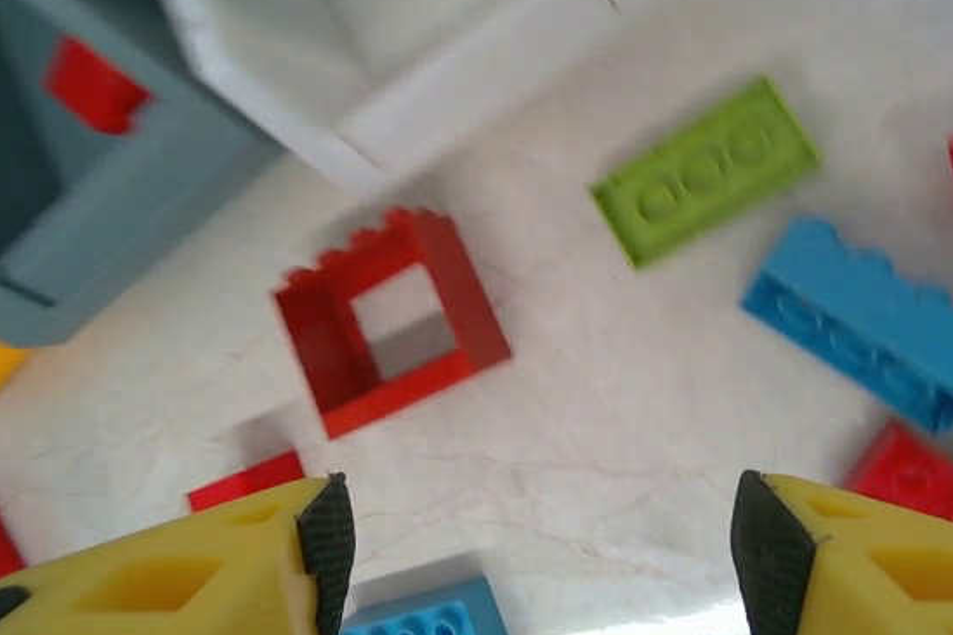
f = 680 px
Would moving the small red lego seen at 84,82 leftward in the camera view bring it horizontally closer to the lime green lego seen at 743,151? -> No.
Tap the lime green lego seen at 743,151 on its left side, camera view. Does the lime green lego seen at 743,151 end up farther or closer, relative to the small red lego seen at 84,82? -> Farther.
